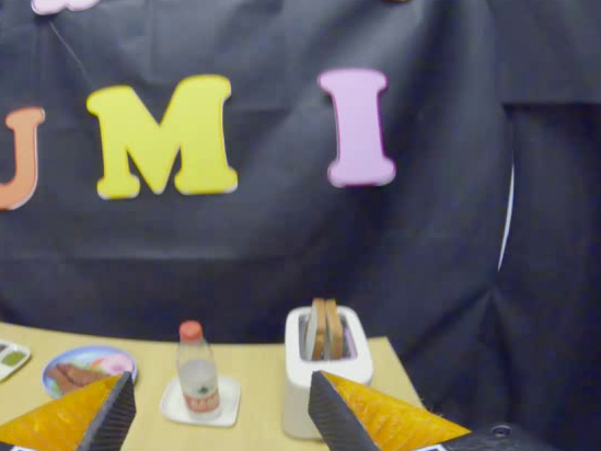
> Give me the range from the camera to point (12, 328).
About 65.1 cm
> Give me the range from the camera to the small bottle at (198, 373).
About 44.9 cm
> Give me the range from the camera to the white toaster at (326, 362).
About 44.7 cm
> Give me the range from the camera to point (420, 313).
About 88.7 cm
> Give me the range from the camera to point (458, 328).
About 89.6 cm
> Give me the range from the camera to point (380, 24).
About 70.7 cm
> Estimate the true distance between the small bottle at (198, 373) and point (458, 328).
About 75.4 cm
